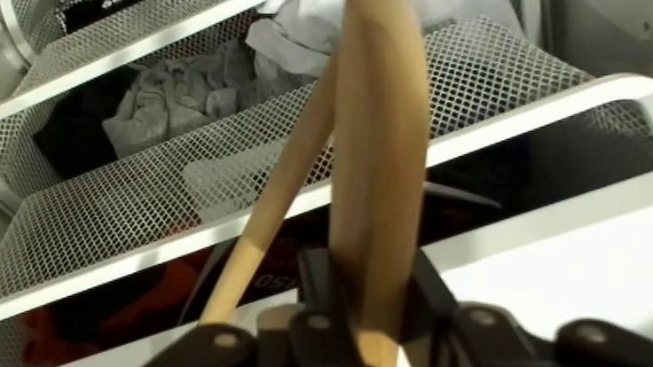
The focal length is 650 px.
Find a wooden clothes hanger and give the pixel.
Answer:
(380, 99)

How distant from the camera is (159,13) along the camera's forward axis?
0.530 meters

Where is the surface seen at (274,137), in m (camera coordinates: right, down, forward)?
(-0.033, -0.028, 0.408)

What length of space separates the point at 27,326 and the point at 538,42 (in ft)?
1.350

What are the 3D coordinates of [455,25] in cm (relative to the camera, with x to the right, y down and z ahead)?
(8.2, -10.3, 44.4)

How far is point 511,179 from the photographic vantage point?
0.426 m

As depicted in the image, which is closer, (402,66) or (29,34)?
(402,66)

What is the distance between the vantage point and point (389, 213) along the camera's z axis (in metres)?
0.138

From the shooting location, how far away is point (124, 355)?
299 mm

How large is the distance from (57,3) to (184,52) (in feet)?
0.596

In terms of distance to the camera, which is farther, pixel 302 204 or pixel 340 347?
pixel 302 204

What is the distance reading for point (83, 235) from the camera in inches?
15.82

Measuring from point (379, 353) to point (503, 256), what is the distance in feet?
0.425

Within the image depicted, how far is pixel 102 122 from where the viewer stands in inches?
21.88

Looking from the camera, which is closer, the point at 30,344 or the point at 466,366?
the point at 466,366

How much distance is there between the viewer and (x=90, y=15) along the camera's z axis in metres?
0.648

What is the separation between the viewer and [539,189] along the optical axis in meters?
0.443

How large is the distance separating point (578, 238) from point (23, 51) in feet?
1.863
